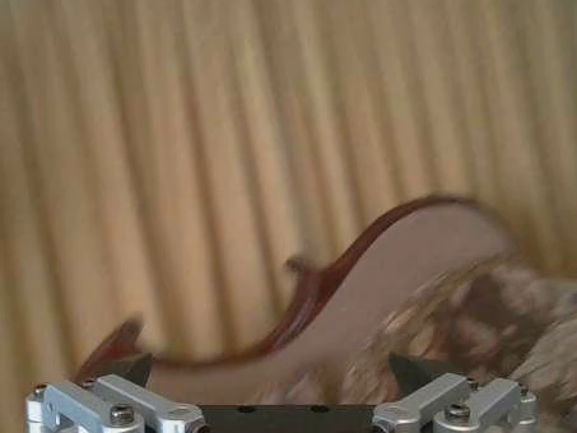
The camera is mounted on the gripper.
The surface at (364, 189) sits 2331 mm from the camera.
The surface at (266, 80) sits 2197 mm from the camera.
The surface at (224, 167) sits 2139 mm from the camera.
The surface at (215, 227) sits 2121 mm from the camera.
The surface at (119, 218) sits 2001 mm from the camera.
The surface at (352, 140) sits 2325 mm from the camera.
